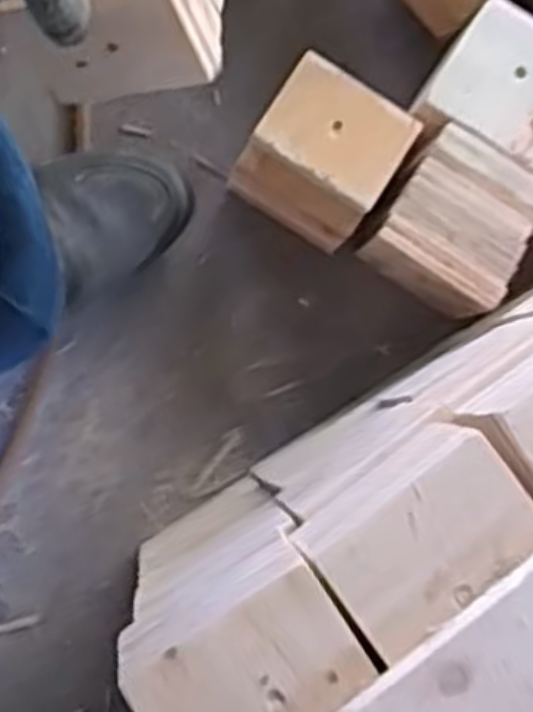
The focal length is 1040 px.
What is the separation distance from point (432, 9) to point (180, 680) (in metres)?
0.52

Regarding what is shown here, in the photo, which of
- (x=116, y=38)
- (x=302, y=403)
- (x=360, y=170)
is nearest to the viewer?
(x=116, y=38)

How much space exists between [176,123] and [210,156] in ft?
0.11

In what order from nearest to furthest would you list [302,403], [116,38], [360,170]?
[116,38]
[360,170]
[302,403]

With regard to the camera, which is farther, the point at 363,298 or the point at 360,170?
the point at 363,298

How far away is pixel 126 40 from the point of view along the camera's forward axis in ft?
1.68

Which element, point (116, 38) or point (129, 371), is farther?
point (129, 371)

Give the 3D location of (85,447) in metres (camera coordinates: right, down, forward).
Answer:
(-0.125, 0.062, 0.719)

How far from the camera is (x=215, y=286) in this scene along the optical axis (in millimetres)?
726

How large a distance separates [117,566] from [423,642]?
32.5 centimetres

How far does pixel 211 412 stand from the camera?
2.380ft

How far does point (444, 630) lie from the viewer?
440mm

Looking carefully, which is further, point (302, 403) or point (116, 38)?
point (302, 403)

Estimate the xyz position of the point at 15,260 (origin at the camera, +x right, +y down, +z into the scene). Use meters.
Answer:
(-0.123, -0.047, 0.498)

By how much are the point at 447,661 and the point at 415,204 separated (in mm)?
326

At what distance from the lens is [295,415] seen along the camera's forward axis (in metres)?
0.73

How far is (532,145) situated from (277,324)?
0.21m

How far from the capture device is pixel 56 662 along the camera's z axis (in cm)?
71.5

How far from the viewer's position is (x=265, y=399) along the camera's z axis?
73.1cm

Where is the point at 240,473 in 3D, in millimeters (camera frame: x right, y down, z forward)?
(-19, 80, 732)

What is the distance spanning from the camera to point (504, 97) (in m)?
0.68

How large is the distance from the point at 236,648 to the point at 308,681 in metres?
0.03

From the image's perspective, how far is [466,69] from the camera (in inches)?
26.57
